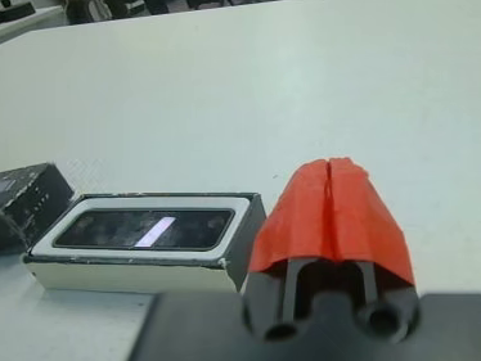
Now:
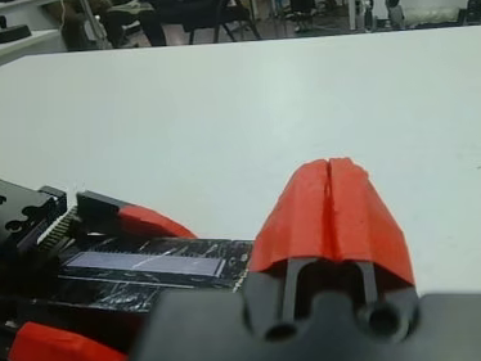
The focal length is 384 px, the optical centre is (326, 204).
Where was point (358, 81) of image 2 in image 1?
[363, 35]
